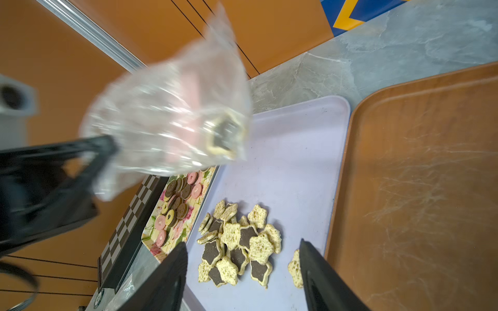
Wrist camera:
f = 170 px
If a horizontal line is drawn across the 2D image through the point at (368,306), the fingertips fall above it.
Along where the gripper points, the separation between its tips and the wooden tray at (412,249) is 24 mm.
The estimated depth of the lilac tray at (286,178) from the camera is 238 mm.
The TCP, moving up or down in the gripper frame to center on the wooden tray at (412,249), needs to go 31 mm down.
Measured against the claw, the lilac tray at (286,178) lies right.
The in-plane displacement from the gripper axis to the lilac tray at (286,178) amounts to 57 mm right and 49 mm down.
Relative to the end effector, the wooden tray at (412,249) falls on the right.
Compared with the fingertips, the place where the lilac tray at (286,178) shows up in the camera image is higher.
